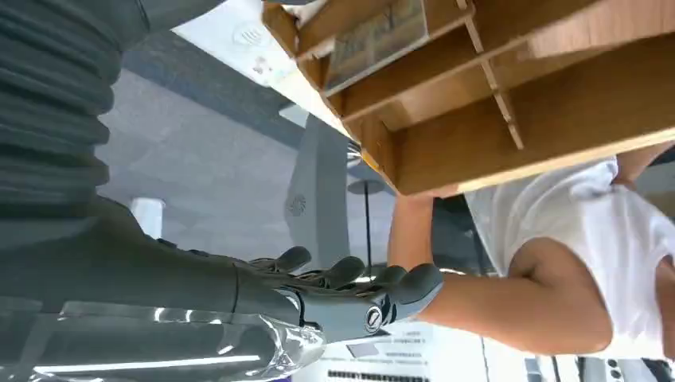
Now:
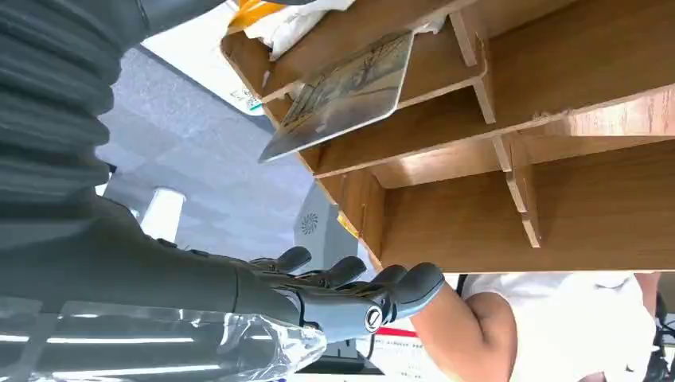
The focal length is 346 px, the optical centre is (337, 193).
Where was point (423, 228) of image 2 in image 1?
[429, 156]
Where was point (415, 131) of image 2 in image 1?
[421, 68]
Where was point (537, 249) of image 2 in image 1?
[522, 150]
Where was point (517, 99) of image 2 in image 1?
[496, 30]
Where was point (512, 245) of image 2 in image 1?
[502, 154]
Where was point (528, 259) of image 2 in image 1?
[518, 159]
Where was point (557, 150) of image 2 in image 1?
[526, 73]
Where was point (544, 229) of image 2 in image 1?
[525, 133]
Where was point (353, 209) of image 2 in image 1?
[372, 146]
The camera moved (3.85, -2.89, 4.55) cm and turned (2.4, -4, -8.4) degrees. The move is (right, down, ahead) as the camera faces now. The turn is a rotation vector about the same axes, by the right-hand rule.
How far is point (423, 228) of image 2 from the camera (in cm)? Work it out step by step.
Same point in image 1: (429, 156)
Lens distortion: small
Corrected for the turn = (429, 156) rotated by (-2.4, 4, 8.4) degrees = (458, 186)
Shift in y = 186 - 228 = -42 px
Pixels from centre = 186 - 193 = -7 px
Depth = (focal length * move down - pixels from centre * move ahead) / shift = (346 * (-2.89) - (-7) * 4.55) / (-42) = (-999.94 - (-31.85)) / (-42) = -968.09 / (-42) = 23.0 cm
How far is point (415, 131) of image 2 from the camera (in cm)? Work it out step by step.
Same point in image 1: (421, 68)
Lens distortion: small
Corrected for the turn = (421, 68) rotated by (-2.4, 4, 8.4) degrees = (462, 97)
Shift in x = 462 - 415 = 47 px
Pixels from centre = 462 - 337 = 125 px
Depth = (focal length * move right - pixels from centre * move ahead) / shift = (346 * 3.85 - 125 * 4.55) / 47 = (1332.1 - 568.75) / 47 = 763.35 / 47 = 16.2 cm
